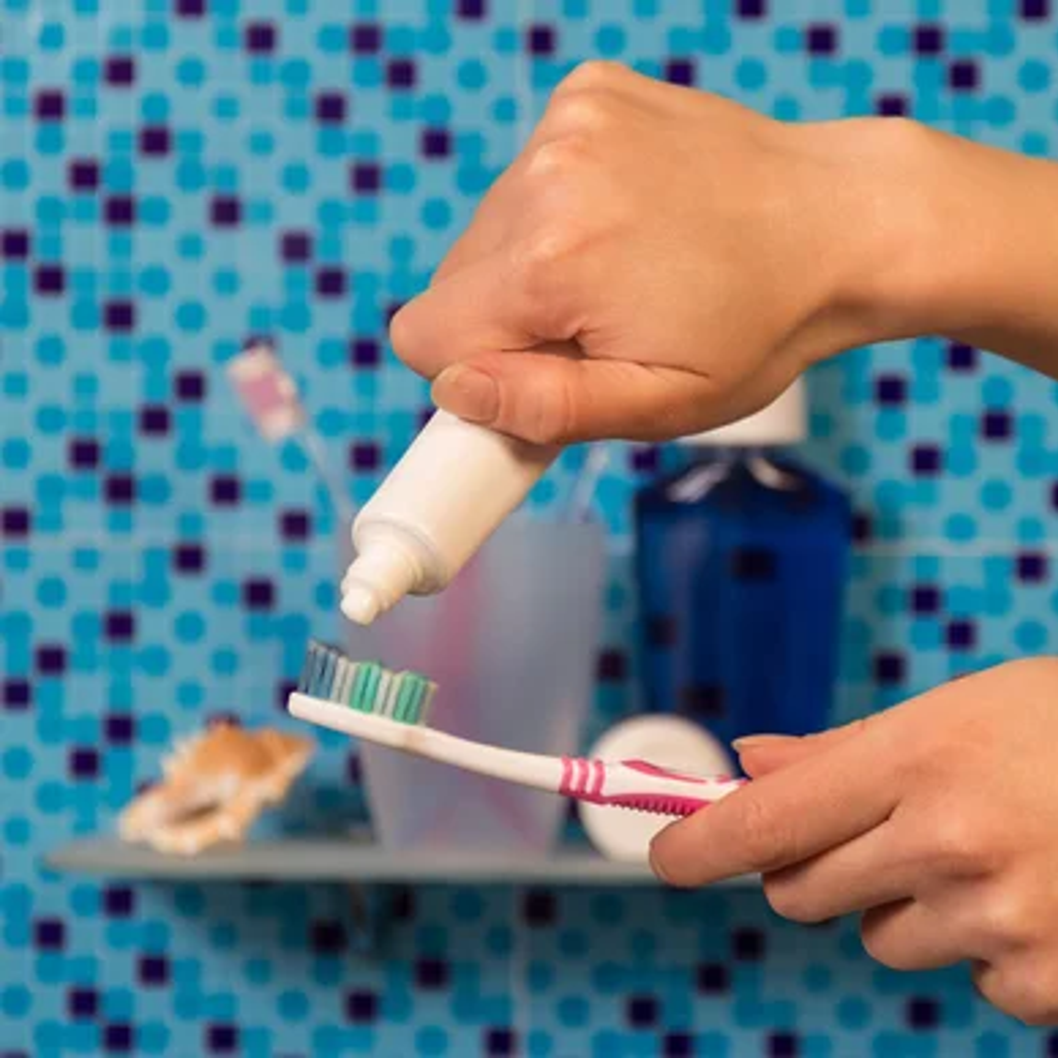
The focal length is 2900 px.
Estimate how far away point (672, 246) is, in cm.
68.0
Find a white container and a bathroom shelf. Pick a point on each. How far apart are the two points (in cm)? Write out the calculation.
White container: at (492, 685), depth ≈ 95.1 cm
Bathroom shelf: at (347, 865), depth ≈ 94.6 cm
Gap across the image ≈ 7.5 cm
Depth gap = 95.1 − 94.6 = 0.5 cm
Distance = √(gap across the image² + depth gap²) = √(7.5² + 0.5²) = 7.5 cm
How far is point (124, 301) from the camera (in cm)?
105.2
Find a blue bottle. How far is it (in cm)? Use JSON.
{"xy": [743, 582], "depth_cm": 97.2}
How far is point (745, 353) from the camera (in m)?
0.691
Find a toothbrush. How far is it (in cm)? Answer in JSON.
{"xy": [404, 729], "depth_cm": 67.4}
